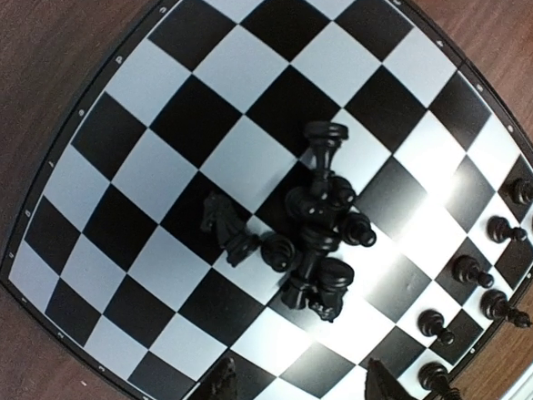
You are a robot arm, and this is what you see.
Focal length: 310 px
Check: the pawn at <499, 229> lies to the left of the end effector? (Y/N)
N
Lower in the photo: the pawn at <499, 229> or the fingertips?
In the photo, the fingertips appear lower than the pawn at <499, 229>.
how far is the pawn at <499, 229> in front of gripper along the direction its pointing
Roughly 6.9 cm.
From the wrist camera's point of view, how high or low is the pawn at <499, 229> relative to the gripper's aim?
1.9 cm up in the tool frame.
